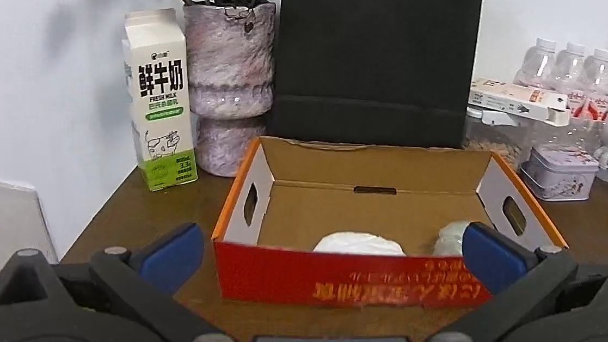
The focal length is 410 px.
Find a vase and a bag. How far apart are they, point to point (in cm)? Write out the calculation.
Vase: pixel (228, 83), depth ~ 49.2 cm
Bag: pixel (376, 45), depth ~ 49.3 cm
Gap across the image ~ 18.9 cm
Depth gap = 49.3 - 49.2 = 0.1 cm
Total distance = sqrt(gap across the image**2 + depth gap**2) = sqrt(18.9**2 + 0.1**2) = 18.9 cm
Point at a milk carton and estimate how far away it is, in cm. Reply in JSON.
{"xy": [160, 99], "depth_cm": 47.1}
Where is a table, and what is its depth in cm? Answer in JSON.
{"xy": [597, 236], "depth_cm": 45.2}
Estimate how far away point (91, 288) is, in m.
0.079
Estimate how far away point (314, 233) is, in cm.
45.3
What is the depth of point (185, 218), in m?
0.455
